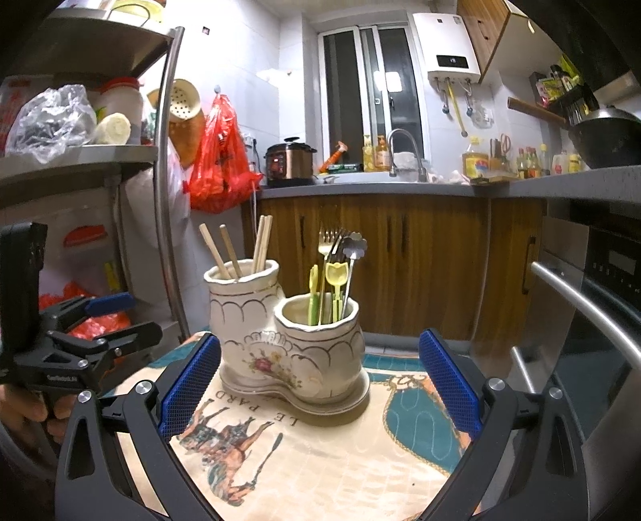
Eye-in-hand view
### Which is the closer of the two, the fork @ 327,245 or the holder @ 289,341? Use a full sentence.
Of the holder @ 289,341 and the fork @ 327,245, the one nearer the lens is the holder.

### Which is the closer of the two, point 469,121 or the cloth @ 321,453? Use a full sentence.
Of the cloth @ 321,453 and point 469,121, the one nearer the lens is the cloth @ 321,453.

### Which is the closer of the two, point 488,428 or point 493,178? Use a full sentence.
Of point 493,178 and point 488,428, the one nearer the lens is point 488,428.

### Which is the closer of the two, point 153,339 or point 340,208? Use a full sentence.
Of point 340,208 and point 153,339, the one nearer the lens is point 153,339.

### Which is the closer of the two, point 357,59 or point 474,144? Use a full sentence.
Of point 474,144 and point 357,59, the one nearer the lens is point 474,144.

